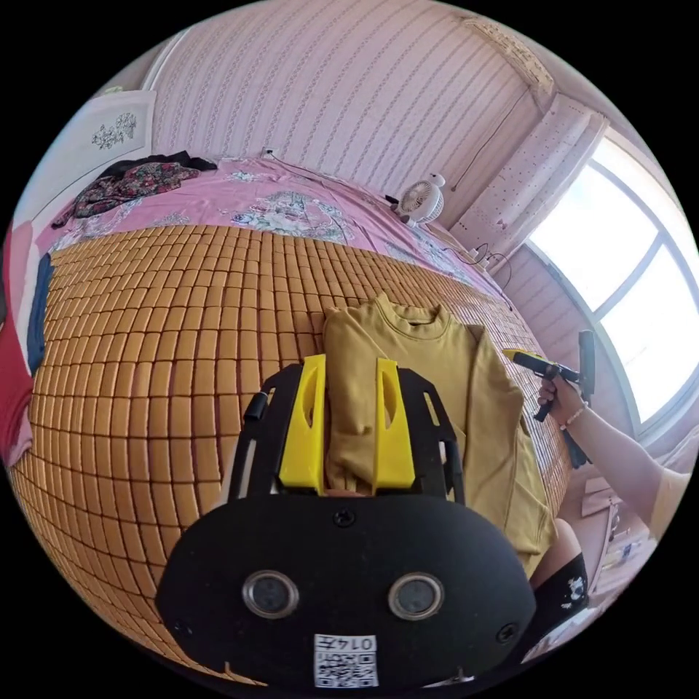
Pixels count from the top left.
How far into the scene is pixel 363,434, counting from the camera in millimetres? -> 211 mm
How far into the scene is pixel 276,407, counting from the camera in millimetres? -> 84 mm
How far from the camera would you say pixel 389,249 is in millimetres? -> 613 mm
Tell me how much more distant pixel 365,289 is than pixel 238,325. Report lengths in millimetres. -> 166 mm
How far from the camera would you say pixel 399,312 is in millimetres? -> 392 mm
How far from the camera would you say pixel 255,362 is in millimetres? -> 232 mm
